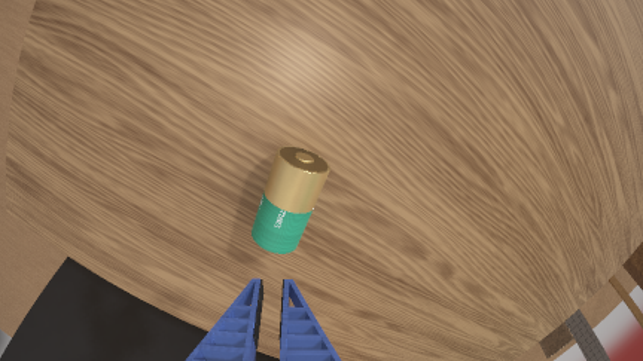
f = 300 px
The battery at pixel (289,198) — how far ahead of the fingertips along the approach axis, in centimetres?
~5.9 centimetres
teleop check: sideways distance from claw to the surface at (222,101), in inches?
left: 1.4 inches
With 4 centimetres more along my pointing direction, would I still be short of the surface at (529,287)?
yes
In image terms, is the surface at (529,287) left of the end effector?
no
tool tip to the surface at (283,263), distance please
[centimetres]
~11.8 centimetres
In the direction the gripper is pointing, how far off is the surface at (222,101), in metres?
~0.092 metres
